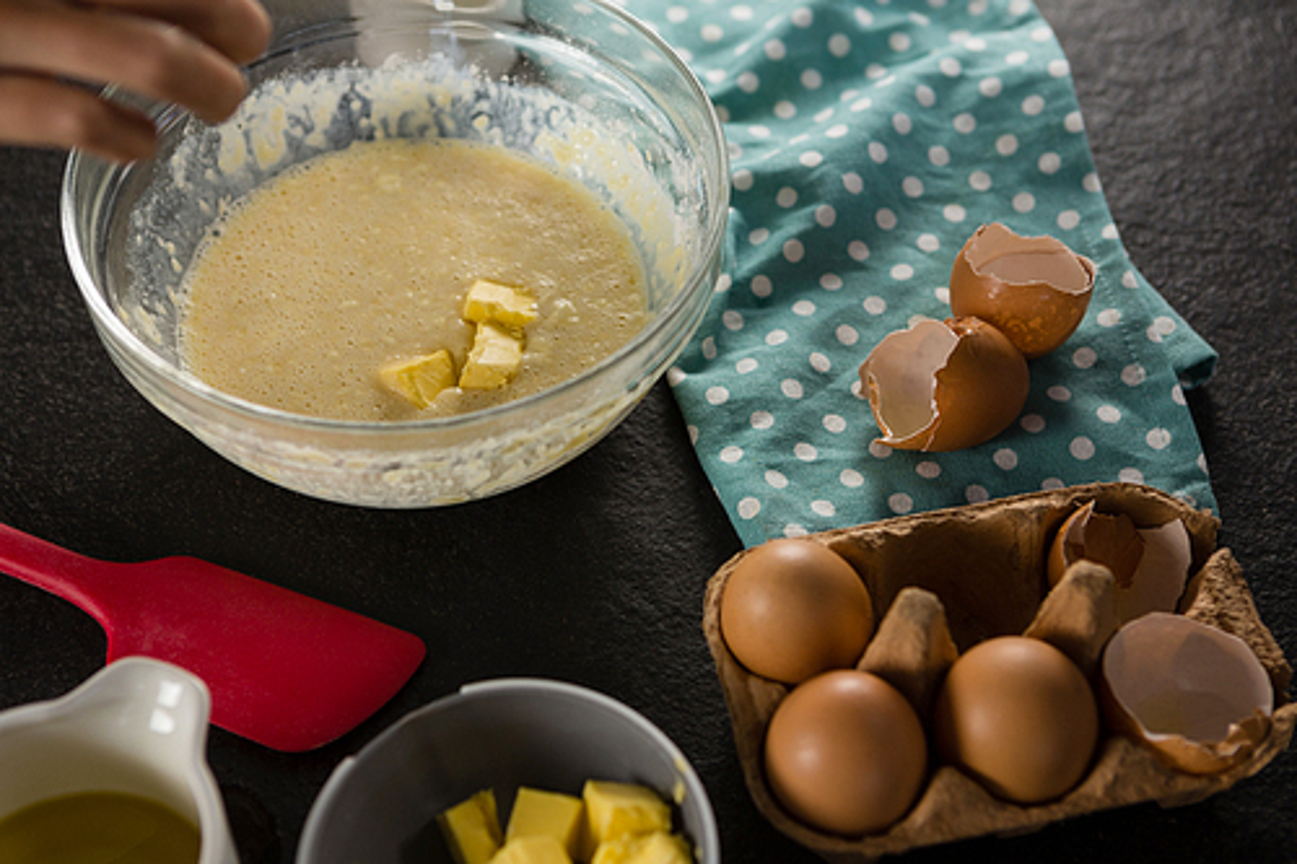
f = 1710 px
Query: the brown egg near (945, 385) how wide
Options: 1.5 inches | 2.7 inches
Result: 1.5 inches
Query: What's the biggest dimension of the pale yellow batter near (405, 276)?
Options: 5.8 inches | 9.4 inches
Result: 5.8 inches
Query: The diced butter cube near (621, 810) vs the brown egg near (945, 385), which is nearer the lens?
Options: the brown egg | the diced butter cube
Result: the diced butter cube
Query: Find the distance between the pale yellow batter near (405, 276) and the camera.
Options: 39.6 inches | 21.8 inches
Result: 21.8 inches
